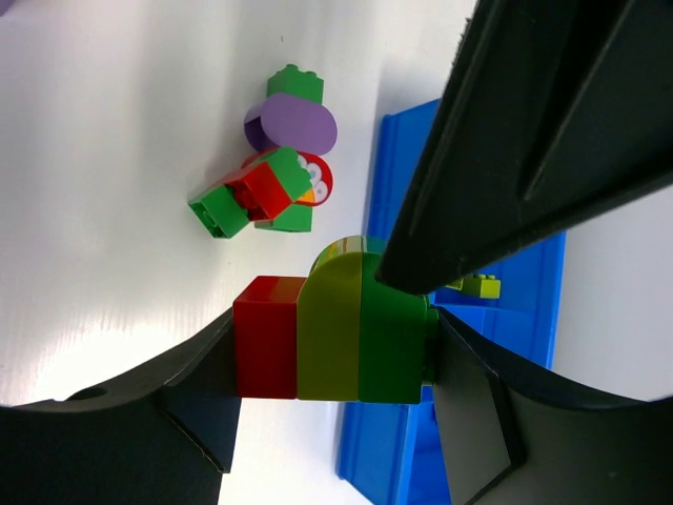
What is the distance between the camera and the spot at <225, 301>?
Answer: approx. 30.4 centimeters
Find the distance between the spot at <566, 270> and the camera.
Answer: approx. 60.7 centimeters
How far from the camera would you say the spot at <594, 357> is?
Answer: approx. 57.1 centimeters
Is the spot at <549, 260> further away from the camera than the spot at <158, 420>?
Answer: yes
What's the depth of the spot at <440, 303> in this frame?
Answer: approx. 40.0 centimeters
Say the depth of the spot at <569, 242>.
Answer: approx. 60.7 centimeters
How far is the spot at <440, 303> away from the spot at <225, 301>?
Answer: approx. 20.4 centimeters
